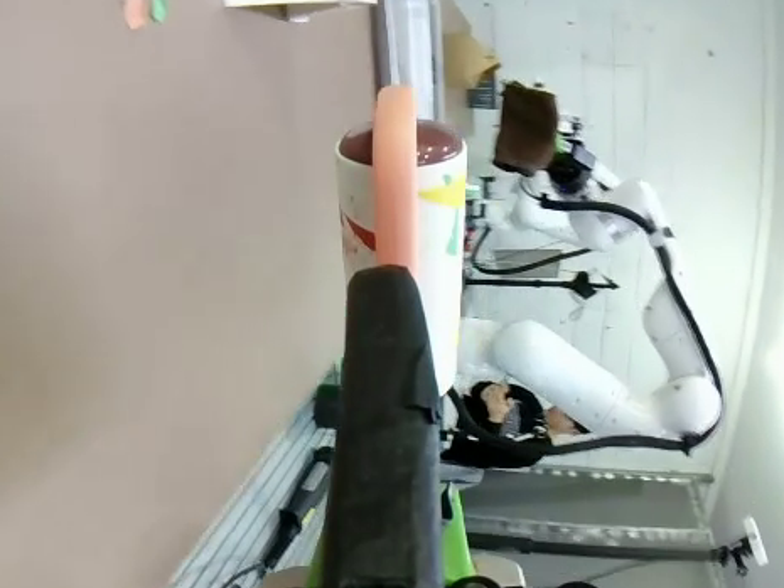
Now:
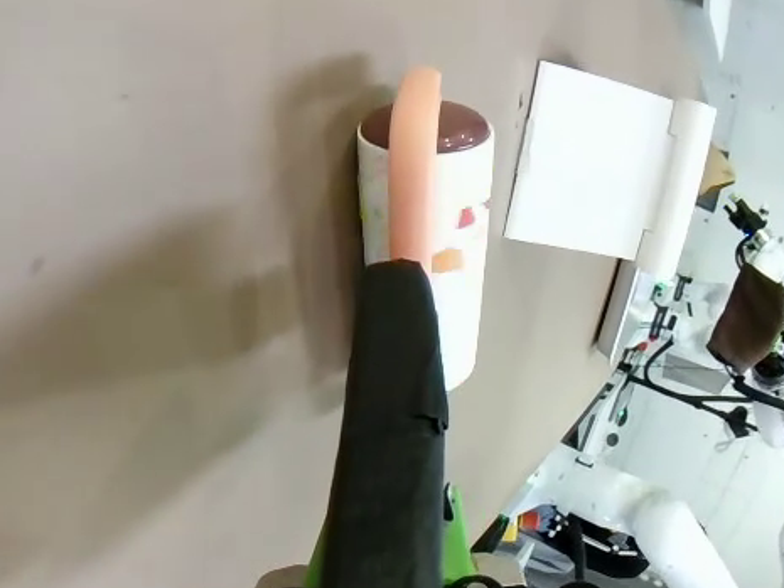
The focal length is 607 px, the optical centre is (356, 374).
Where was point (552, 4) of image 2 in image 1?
out of view
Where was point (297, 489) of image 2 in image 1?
[87, 162]
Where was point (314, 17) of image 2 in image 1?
out of view
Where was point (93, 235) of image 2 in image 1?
out of view
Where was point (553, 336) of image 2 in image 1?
[325, 142]
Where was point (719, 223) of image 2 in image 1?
hidden
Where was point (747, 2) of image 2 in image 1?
out of view
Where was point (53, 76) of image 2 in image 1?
out of view
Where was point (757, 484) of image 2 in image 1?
[629, 347]
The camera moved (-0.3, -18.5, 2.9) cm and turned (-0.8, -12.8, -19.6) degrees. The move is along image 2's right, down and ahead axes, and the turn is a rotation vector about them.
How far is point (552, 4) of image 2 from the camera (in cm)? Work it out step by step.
Same point in image 1: out of view, so can't triangulate
Estimated depth ≈ 27.3 cm
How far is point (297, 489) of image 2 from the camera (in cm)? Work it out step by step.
Same point in image 1: (87, 162)
Lens distortion: too large to triangulate
Estimated depth ≈ 25.4 cm
